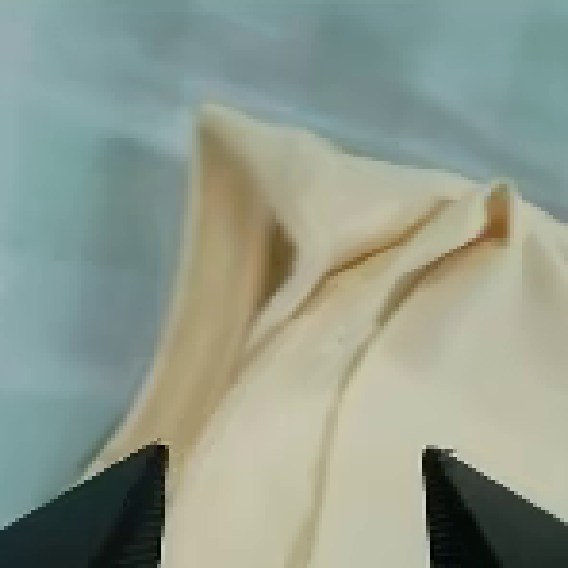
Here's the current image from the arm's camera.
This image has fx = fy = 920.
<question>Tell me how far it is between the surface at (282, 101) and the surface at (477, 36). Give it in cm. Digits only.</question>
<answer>7.8</answer>
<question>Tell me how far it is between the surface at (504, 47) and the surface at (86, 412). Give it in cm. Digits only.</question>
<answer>18.4</answer>
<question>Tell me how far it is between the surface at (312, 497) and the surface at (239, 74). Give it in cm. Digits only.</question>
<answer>14.1</answer>
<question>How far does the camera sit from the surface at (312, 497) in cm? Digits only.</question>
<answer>31.0</answer>
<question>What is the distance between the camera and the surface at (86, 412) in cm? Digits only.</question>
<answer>26.6</answer>
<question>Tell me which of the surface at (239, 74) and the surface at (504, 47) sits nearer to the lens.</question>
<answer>surface at (239, 74)</answer>
